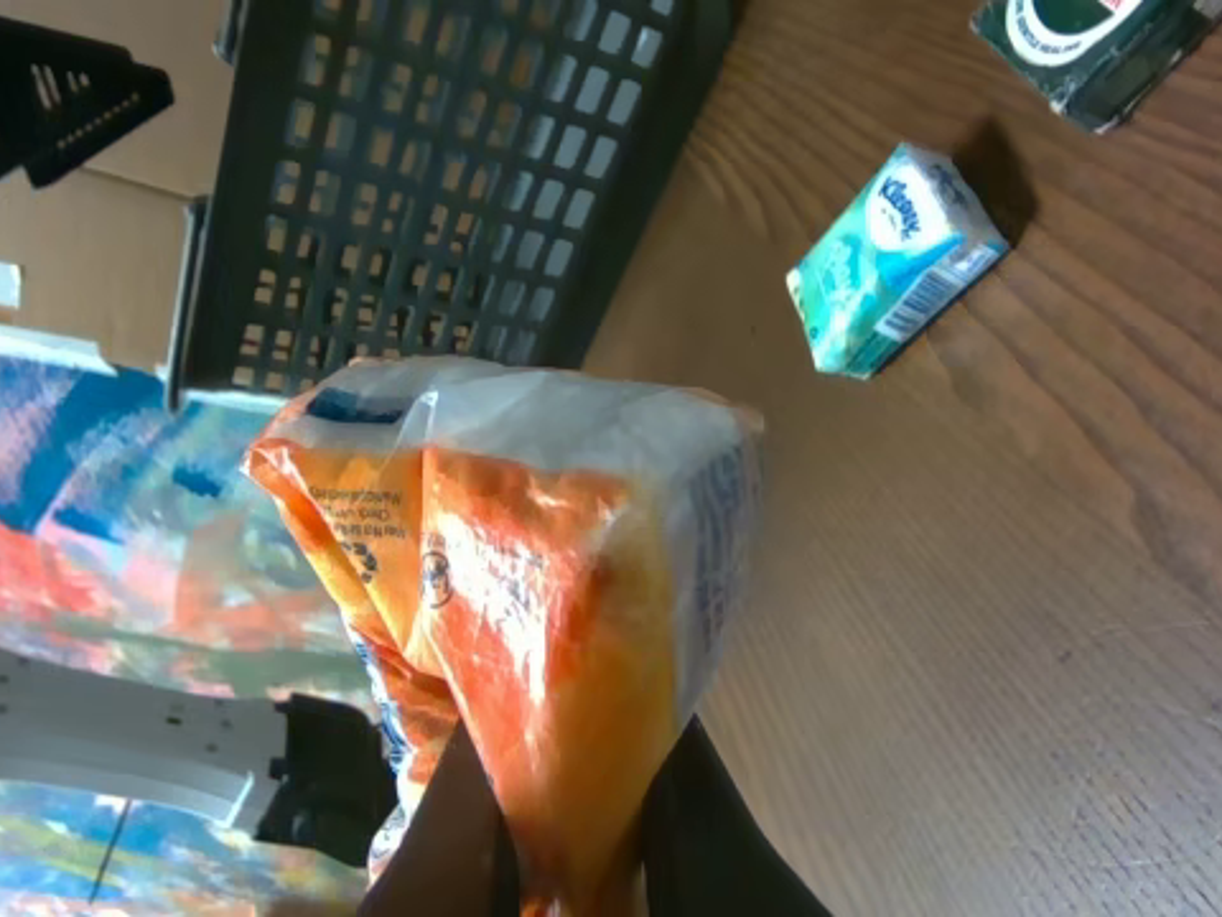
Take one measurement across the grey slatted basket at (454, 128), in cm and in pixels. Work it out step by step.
True size: about 28.7 cm
Edges: (194, 203), (653, 203)
Apparent size = 653 - 194 = 459 px
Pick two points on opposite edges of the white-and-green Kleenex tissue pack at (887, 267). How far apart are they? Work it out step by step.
True size: about 5.2 cm
Edges: (840, 216), (933, 318)
Apparent size = sqrt((933 - 840)^2 + (318 - 216)^2) = 138 px
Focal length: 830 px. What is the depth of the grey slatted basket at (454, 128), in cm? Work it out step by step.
Depth = focal length * true size / apparent size = 830 * 28.7 / 459 = 51.9 cm
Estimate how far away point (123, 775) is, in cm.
45.8
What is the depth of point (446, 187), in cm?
51.3
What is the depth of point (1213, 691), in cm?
19.7
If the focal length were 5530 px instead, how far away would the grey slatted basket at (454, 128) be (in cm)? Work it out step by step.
Depth = focal length * true size / apparent size = 5530 * 28.7 / 459 = 345.8 cm
